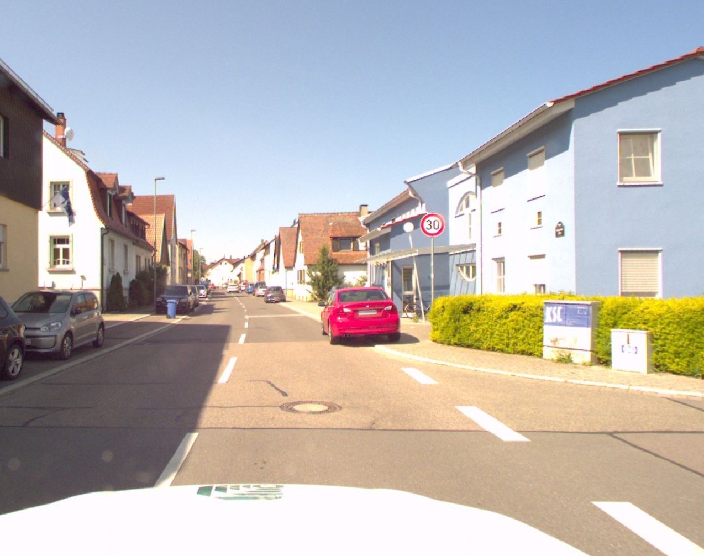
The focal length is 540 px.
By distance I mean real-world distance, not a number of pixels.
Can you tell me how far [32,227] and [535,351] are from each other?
50.3ft

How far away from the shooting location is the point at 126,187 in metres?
32.2

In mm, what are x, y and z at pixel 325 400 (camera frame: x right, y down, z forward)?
(-413, 1617, 7246)

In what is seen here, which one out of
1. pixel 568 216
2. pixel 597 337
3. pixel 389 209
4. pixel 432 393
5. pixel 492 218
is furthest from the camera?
pixel 389 209

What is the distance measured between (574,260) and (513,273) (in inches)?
129

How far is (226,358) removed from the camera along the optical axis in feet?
37.2

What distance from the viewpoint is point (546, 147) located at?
1553cm

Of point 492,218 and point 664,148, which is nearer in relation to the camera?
point 664,148

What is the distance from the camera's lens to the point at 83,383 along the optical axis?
25.8 ft

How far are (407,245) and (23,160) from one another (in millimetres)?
15644

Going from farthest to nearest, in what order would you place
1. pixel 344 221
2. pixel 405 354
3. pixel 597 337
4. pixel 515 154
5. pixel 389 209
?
pixel 344 221 > pixel 389 209 > pixel 515 154 > pixel 405 354 > pixel 597 337

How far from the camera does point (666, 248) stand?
47.4ft

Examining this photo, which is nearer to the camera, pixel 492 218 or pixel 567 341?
pixel 567 341

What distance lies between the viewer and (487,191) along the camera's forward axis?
19318 mm

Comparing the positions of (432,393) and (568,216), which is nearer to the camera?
(432,393)

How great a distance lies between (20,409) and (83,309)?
6209 millimetres

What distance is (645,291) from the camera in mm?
14395

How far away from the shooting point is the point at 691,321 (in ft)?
31.0

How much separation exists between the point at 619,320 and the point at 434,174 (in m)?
15.1

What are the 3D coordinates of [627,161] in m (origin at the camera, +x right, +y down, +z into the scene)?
(6.22, -2.70, 14.48)

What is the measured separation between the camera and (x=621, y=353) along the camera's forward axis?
9.97 metres

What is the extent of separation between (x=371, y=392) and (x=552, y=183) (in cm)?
951

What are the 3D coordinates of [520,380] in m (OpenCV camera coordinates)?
(2.50, 1.59, 9.22)
